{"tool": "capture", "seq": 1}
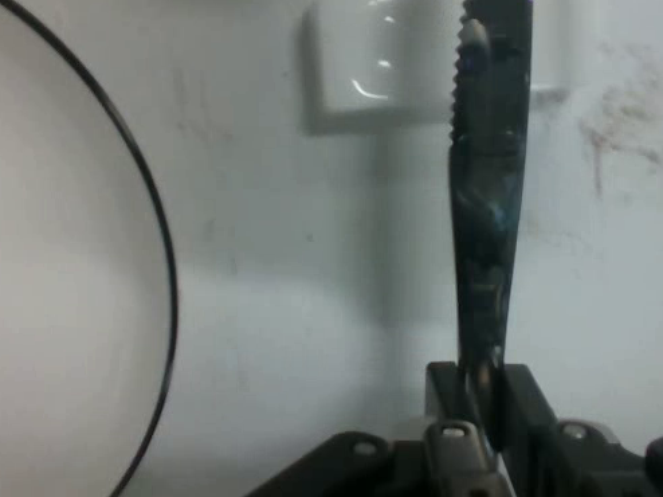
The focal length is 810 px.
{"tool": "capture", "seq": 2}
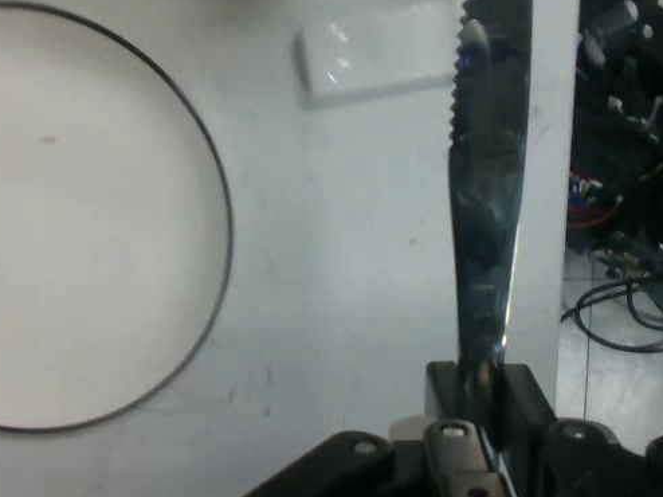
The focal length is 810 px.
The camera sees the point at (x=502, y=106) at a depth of 16.2 cm.
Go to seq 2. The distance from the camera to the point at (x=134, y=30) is 36.5 cm.
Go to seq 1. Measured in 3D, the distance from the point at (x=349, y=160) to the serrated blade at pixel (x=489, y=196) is 7.8 cm.
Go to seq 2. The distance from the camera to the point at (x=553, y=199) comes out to 38.2 cm.
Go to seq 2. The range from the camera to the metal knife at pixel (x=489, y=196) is 16.5 cm.
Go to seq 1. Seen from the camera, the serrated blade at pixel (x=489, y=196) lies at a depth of 16.6 cm.
